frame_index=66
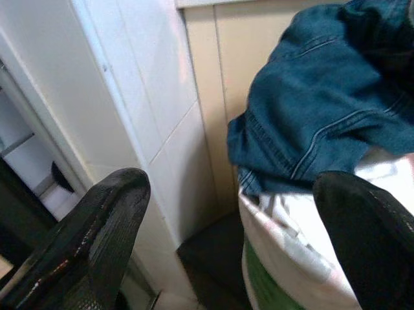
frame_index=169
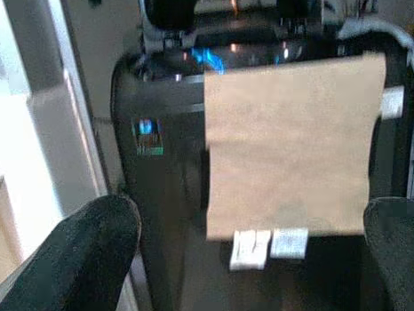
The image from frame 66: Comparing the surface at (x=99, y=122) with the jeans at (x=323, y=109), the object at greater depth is the surface at (x=99, y=122).
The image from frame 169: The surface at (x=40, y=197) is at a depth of 42 cm.
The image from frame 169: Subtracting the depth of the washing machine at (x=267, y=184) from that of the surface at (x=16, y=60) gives -18 cm.
